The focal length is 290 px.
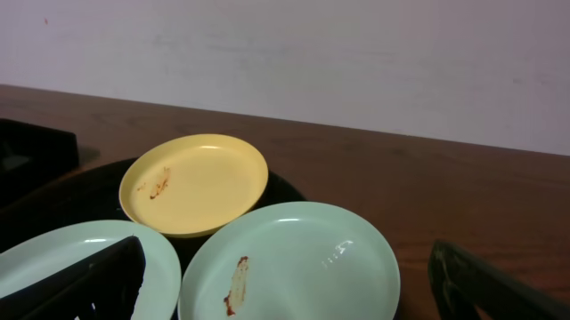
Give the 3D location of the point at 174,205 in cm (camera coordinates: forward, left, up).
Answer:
(34.7, 13.0, -5.6)

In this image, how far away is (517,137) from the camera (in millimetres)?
545

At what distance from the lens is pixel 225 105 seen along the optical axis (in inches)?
24.36

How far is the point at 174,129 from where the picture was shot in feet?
1.830

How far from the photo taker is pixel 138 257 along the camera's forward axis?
0.306ft

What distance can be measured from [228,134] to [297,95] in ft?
0.522

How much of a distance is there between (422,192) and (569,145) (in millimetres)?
359

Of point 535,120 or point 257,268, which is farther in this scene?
point 535,120

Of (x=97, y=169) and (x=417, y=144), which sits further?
(x=417, y=144)

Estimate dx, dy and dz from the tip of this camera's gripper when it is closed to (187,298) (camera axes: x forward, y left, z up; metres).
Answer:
(0.143, 0.079, -0.081)

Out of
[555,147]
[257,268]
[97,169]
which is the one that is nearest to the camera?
[257,268]

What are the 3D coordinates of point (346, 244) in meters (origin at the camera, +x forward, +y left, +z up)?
(0.283, -0.062, -0.084)

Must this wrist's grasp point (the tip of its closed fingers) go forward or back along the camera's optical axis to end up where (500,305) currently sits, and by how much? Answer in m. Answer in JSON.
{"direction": "back", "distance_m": 0.030}

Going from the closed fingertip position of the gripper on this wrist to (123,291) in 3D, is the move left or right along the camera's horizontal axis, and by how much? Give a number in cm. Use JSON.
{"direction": "left", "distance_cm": 4.7}

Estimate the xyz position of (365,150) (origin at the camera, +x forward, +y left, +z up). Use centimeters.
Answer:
(52.0, -15.0, 1.5)

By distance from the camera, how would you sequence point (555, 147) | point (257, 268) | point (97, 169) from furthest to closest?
point (555, 147)
point (97, 169)
point (257, 268)

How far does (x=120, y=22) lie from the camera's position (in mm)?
578

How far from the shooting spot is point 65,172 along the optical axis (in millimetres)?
411

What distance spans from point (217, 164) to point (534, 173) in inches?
20.48

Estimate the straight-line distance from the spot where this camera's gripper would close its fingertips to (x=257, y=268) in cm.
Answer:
19.3

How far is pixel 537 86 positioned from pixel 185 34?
648 mm

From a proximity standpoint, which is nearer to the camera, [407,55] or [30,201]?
[30,201]

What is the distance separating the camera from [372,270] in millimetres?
252

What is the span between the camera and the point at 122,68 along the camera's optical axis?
2.055 feet

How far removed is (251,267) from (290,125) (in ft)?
1.208

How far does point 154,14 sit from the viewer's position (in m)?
0.557

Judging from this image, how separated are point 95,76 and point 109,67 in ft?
0.159
